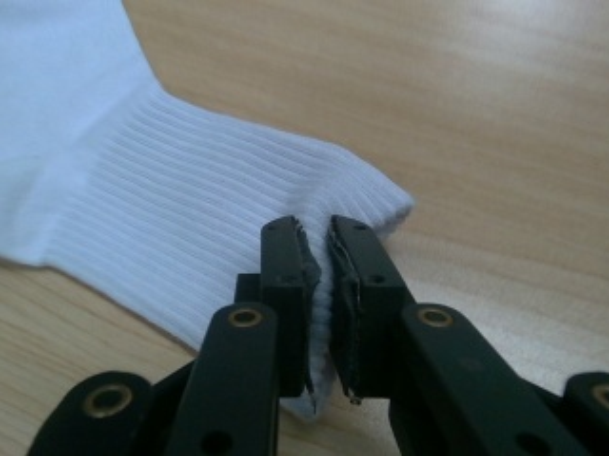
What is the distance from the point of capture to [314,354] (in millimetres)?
91

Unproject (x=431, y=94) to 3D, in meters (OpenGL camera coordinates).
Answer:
(0.047, 0.050, -0.158)

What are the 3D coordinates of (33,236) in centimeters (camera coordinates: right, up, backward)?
(-8.9, -0.3, -12.9)

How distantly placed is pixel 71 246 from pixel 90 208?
14mm

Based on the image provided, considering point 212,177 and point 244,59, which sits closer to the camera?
point 212,177

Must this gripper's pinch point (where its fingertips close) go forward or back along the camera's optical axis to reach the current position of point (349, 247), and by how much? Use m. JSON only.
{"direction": "back", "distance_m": 0.025}

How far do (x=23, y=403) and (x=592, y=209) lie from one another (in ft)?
0.607

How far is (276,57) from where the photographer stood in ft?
0.548

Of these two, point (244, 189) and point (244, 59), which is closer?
point (244, 189)

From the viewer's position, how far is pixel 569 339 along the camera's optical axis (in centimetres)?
12.2

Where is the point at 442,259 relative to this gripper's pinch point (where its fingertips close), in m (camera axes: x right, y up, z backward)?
(0.041, -0.003, -0.019)

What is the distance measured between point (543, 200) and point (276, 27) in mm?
122

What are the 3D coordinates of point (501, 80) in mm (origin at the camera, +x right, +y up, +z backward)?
(74, 55, -160)

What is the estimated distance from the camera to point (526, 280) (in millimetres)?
129

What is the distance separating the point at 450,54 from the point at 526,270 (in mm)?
89

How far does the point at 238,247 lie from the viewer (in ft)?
0.373

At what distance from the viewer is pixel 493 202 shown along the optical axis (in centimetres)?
13.9

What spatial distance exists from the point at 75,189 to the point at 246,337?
0.337ft

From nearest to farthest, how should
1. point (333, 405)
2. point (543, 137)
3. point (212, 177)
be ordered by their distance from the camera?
point (333, 405) → point (212, 177) → point (543, 137)

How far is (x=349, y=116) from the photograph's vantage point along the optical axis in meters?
0.154

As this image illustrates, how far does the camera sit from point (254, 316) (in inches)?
2.81

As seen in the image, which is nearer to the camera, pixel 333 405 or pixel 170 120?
pixel 333 405

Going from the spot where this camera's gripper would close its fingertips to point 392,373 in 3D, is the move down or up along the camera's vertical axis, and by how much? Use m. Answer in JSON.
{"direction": "down", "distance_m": 0.020}

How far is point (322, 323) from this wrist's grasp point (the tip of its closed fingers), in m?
0.026

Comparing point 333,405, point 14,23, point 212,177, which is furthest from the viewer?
point 14,23

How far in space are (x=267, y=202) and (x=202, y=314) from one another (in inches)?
1.40

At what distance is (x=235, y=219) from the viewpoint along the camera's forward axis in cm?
11.6
